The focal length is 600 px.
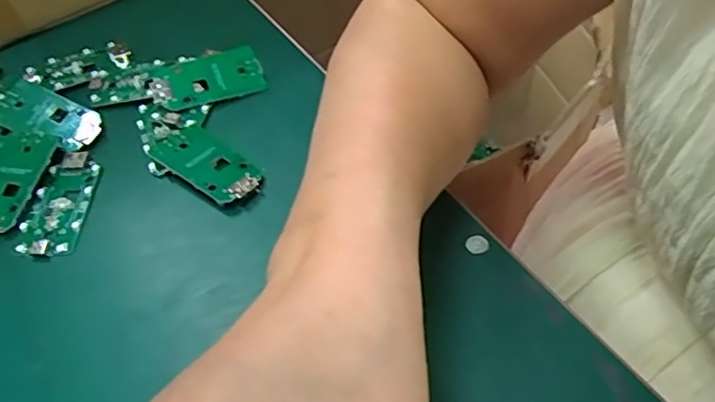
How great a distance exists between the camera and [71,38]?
0.395m

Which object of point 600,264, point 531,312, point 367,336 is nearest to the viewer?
point 367,336

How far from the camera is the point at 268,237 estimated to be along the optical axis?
291mm

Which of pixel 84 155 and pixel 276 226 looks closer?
pixel 276 226

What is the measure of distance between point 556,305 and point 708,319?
6.0 centimetres

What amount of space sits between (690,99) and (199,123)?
24.6 centimetres

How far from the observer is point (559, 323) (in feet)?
0.810

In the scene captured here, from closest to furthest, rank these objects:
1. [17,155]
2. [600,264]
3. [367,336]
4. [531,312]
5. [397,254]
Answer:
[367,336], [397,254], [531,312], [600,264], [17,155]

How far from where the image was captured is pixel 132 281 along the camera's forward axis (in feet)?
0.927

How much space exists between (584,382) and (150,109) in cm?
26.8

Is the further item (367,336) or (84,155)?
(84,155)

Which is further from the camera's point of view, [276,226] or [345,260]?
[276,226]

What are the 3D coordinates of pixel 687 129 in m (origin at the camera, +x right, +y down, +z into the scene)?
(0.103, -0.022, 0.189)

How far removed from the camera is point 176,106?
344mm

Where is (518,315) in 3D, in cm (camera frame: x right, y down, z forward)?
(6.7, 4.7, 24.9)

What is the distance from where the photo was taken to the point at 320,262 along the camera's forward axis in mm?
159

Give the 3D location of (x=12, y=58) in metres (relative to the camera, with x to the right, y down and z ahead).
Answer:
(-0.224, -0.092, 0.392)

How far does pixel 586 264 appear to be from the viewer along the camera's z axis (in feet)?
0.959

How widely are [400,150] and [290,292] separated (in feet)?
0.217

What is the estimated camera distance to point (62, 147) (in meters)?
0.331

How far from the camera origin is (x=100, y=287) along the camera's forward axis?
11.10 inches

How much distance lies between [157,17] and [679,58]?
0.328 metres
